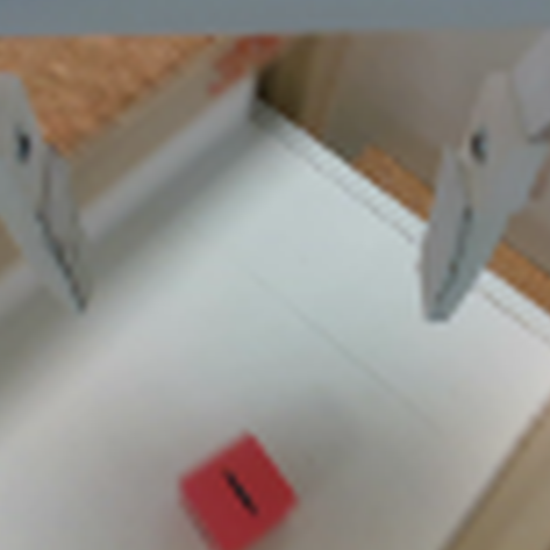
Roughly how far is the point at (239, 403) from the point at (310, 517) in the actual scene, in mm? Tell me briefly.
About 57 millimetres.

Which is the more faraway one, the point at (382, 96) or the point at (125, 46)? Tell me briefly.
Looks like the point at (382, 96).

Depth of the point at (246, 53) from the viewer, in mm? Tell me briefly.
Somewhere near 305 millimetres.

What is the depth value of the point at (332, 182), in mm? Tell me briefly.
About 387 millimetres from the camera.

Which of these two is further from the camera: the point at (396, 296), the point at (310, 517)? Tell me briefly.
Looks like the point at (396, 296).

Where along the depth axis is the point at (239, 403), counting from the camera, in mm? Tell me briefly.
332 millimetres from the camera.

